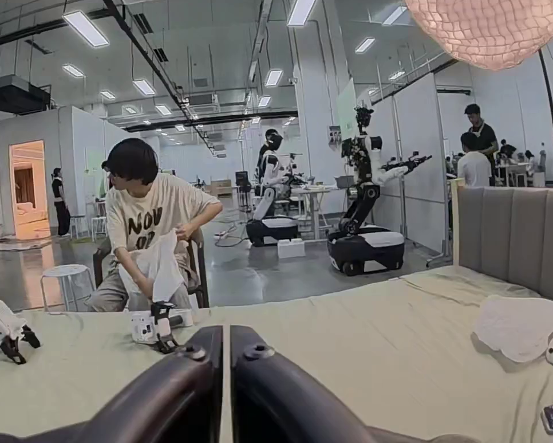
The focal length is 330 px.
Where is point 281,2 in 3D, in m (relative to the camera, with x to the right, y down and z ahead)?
(0.273, -4.732, 6.030)

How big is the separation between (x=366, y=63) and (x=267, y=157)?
5.48m

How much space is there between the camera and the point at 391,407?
59.0cm

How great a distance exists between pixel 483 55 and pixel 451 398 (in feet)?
4.79

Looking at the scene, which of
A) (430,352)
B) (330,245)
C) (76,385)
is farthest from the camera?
(330,245)

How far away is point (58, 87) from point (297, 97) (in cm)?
573.2

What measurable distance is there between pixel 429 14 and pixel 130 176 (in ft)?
5.49

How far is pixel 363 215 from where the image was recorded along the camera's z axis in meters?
3.04

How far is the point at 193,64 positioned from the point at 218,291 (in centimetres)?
688.7

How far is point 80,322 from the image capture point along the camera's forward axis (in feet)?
3.38

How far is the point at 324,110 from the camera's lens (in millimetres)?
6215

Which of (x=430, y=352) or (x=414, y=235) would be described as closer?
(x=430, y=352)

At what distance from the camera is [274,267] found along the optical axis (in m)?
3.48

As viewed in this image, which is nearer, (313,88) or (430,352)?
(430,352)

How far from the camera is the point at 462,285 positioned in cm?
114.7

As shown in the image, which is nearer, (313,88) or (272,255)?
(272,255)

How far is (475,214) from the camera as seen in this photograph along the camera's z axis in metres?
1.23

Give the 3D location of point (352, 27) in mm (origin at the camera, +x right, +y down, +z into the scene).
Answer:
(2044, -4701, 7013)

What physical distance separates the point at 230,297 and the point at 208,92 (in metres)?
6.57

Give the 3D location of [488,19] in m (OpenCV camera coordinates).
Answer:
(1.009, -0.857, 1.091)

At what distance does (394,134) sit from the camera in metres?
3.74

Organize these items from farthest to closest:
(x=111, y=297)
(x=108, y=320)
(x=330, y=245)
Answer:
(x=330, y=245)
(x=111, y=297)
(x=108, y=320)

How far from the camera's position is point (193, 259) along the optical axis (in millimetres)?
1675
